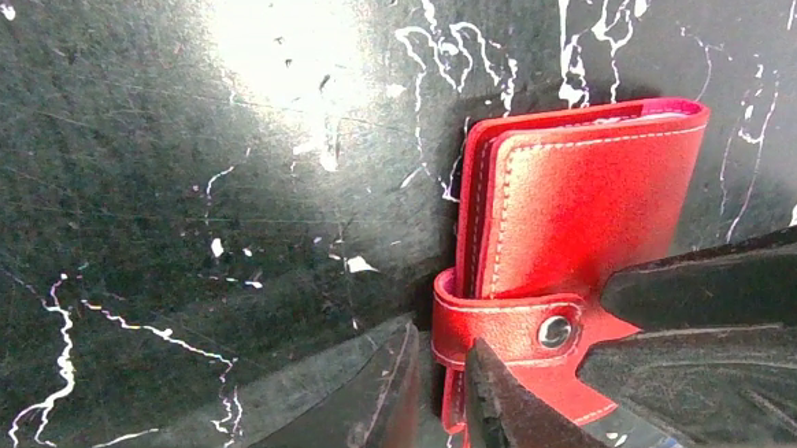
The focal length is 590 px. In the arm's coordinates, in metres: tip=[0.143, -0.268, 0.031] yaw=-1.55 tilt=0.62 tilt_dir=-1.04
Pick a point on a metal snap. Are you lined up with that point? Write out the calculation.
Metal snap: pixel (556, 329)
Spot straight below the gripper: (403, 309)
Error right in the image: about 0.038 m
Error up in the image: about -0.010 m
Image right, in the arm's axes = (cos(yaw), sin(yaw)) = (cos(-1.55), sin(-1.55)) = (0.021, -1.000)
Image up, in the arm's axes = (-sin(yaw), cos(yaw)) = (1.000, 0.021)
Move = error right * image right + error up * image up = 0.038 * (0.021, -1.000) + (-0.010) * (1.000, 0.021) = (-0.009, -0.038) m
Target = tip + move = (0.143, -0.268) + (-0.009, -0.038) = (0.134, -0.306) m
Distance to move = sqrt((-0.009)^2 + (-0.038)^2) = 0.039 m
Lined up (within 0.02 m)? 0.039 >= 0.02, so no
